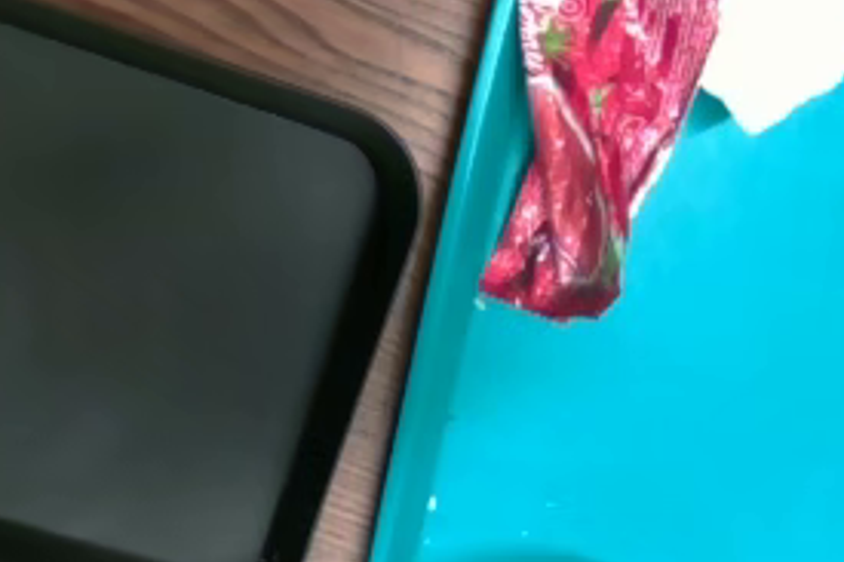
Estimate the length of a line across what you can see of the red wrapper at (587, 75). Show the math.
Real size: about 4.5 cm
Edge pixels: (526, 69), (693, 87)
Apparent size = sqrt((693 - 526)^2 + (87 - 69)^2) = 168 px
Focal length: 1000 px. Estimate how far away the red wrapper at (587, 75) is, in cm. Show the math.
Depth = focal length * real size / apparent size = 1000 * 4.5 / 168 = 26.8 cm
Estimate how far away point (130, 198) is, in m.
0.294
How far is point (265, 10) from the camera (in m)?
0.283
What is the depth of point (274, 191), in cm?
29.6
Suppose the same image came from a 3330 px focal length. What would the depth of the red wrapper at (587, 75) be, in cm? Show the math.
Depth = focal length * real size / apparent size = 3330 * 4.5 / 168 = 89.2 cm
